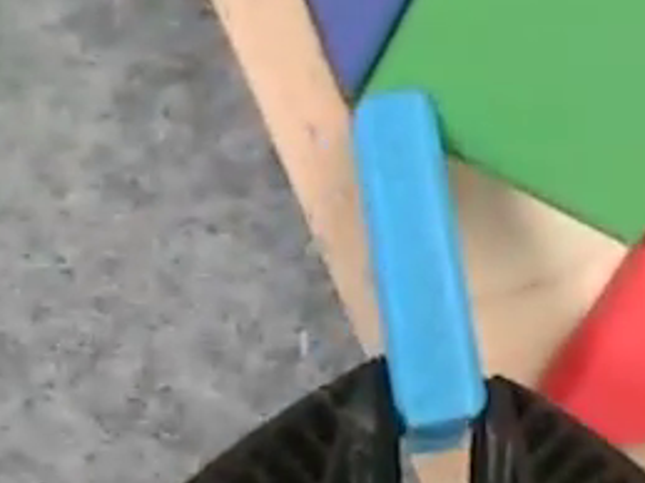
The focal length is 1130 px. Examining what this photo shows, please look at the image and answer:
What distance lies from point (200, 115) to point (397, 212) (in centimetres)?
3.1

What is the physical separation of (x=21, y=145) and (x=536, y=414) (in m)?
0.07

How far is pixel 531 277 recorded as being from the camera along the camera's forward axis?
0.14 meters

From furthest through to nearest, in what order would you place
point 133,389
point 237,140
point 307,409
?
point 133,389 > point 237,140 > point 307,409

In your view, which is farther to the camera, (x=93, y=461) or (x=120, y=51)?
(x=93, y=461)

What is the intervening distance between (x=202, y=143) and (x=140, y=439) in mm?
46

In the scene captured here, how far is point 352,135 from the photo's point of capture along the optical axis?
119 millimetres

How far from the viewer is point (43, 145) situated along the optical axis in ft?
0.45

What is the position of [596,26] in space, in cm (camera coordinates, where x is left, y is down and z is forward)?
(-2.8, -2.2, 11.2)

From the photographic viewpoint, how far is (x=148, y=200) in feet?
0.46

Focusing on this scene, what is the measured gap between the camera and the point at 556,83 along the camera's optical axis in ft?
0.38

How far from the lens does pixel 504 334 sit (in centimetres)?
13.9

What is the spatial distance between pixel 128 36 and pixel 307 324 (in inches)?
1.66

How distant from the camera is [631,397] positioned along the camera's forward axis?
134 millimetres

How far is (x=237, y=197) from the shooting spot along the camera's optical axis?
13.8 centimetres

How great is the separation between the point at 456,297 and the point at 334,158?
2.2 cm

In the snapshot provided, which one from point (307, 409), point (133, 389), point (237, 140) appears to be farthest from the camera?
point (133, 389)

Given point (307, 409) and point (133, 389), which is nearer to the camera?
point (307, 409)

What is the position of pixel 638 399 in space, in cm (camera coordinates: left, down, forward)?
(-3.8, 1.9, 13.4)

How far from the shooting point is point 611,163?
11.9 centimetres

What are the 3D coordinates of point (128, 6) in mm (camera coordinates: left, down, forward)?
(21, -26, 127)

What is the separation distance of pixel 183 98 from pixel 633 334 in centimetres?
5.9
